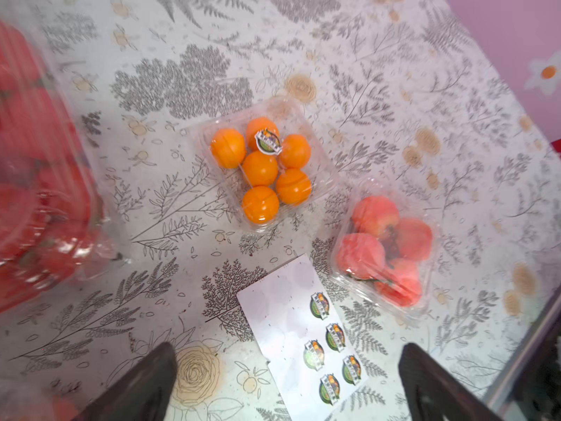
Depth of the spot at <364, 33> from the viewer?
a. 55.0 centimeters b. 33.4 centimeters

b

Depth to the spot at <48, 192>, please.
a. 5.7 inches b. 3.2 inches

a

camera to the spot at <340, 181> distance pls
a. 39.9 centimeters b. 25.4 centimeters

b

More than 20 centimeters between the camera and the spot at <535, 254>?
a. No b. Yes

b

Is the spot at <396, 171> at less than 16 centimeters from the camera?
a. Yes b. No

b

